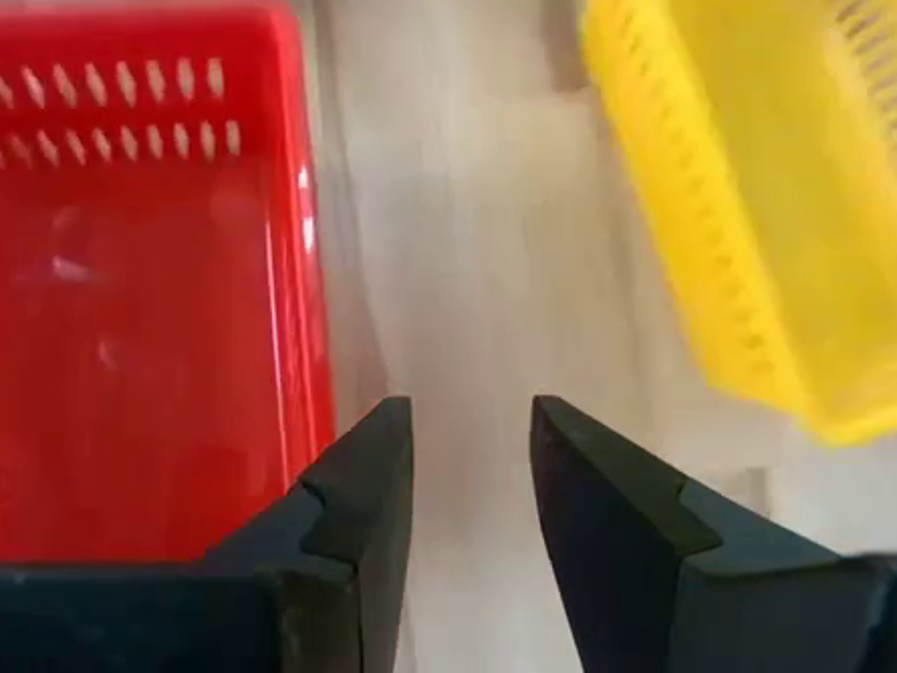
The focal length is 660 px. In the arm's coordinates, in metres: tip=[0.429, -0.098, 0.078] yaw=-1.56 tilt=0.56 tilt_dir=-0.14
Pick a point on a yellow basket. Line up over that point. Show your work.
Yellow basket: pixel (859, 172)
Spot straight below the gripper: (428, 441)
Error right in the picture ≈ 0.155 m
Error up in the picture ≈ 0.092 m
Picture right, in the arm's axes = (cos(yaw), sin(yaw)) = (cos(-1.56), sin(-1.56)) = (0.011, -1.000)
Picture up, in the arm's axes = (-sin(yaw), cos(yaw)) = (1.000, 0.011)
Move = error right × picture right + error up × picture up = 0.155 × (0.011, -1.000) + 0.092 × (1.000, 0.011) = (0.094, -0.154) m
New position = tip + move = (0.429, -0.098) + (0.094, -0.154) = (0.523, -0.252) m
Distance to move = √(0.094² + (-0.154)²) = 0.180 m
Lined up to begin with (within 0.02 m)? 0.180 ≥ 0.02, so no
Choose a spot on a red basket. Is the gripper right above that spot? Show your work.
Red basket: pixel (35, 273)
Spot straight below the gripper: (428, 441)
Error right in the picture ≈ -0.117 m
Error up in the picture ≈ 0.049 m
Picture right, in the arm's axes = (cos(yaw), sin(yaw)) = (cos(-1.56), sin(-1.56)) = (0.011, -1.000)
Picture up, in the arm's axes = (-sin(yaw), cos(yaw)) = (1.000, 0.011)
Move = error right × picture right + error up × picture up = -0.117 × (0.011, -1.000) + 0.049 × (1.000, 0.011) = (0.048, 0.118) m
New position = tip + move = (0.429, -0.098) + (0.048, 0.118) = (0.477, 0.020) m
Distance to move = √(0.048² + 0.118²) = 0.127 m
Lined up (within 0.02 m)? 0.127 ≥ 0.02, so no
